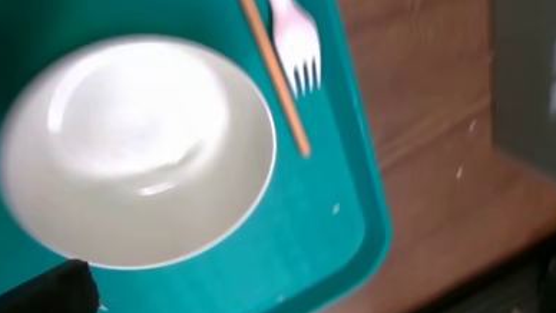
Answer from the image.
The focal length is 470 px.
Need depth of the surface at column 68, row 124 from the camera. About 23.7 cm from the camera.
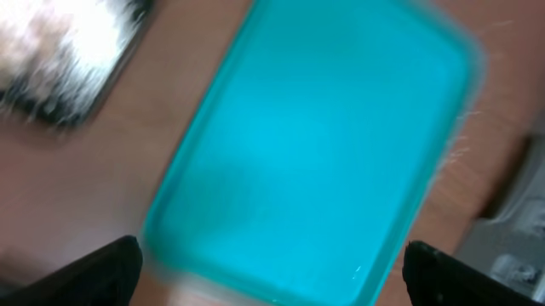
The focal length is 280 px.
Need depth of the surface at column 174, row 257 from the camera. About 30.3 cm from the camera.
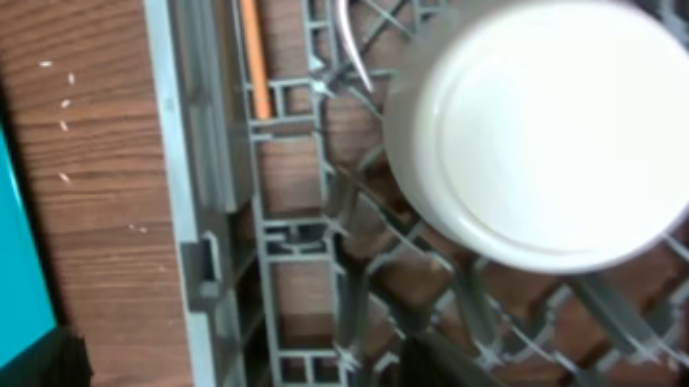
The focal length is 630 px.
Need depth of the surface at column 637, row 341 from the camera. About 27.2 cm from the camera.
